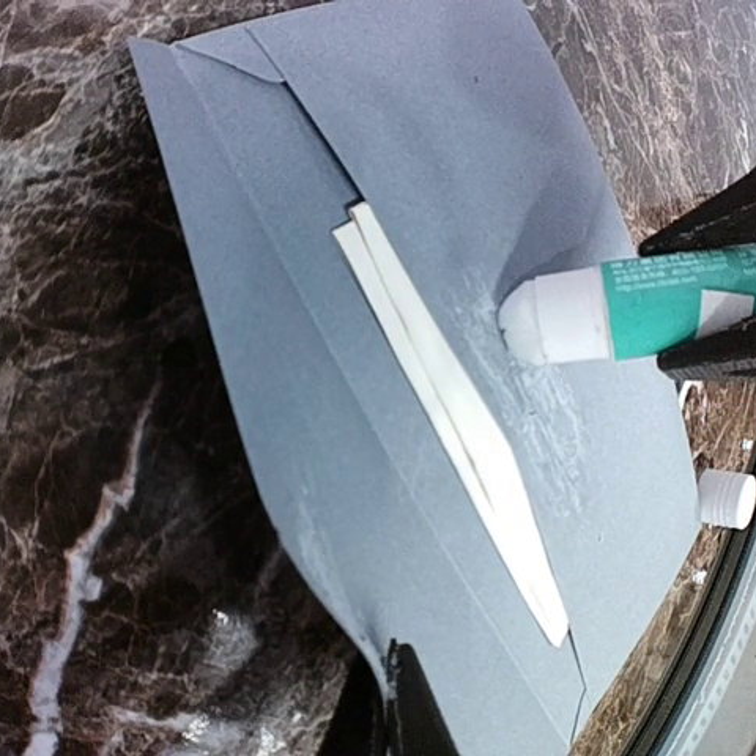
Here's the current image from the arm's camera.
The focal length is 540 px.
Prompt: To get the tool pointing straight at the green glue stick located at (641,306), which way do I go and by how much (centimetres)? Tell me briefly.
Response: Translate 5.4 cm right and 5.9 cm up.

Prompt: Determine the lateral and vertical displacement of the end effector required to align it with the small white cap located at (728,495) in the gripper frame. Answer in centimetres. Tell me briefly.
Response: Go 14.1 cm right and 3.0 cm down.

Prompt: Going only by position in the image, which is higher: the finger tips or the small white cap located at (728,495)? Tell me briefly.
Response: The small white cap located at (728,495) is higher in the image.

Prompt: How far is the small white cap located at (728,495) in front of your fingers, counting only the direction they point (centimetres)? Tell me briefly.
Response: Looks like 8.8 cm.

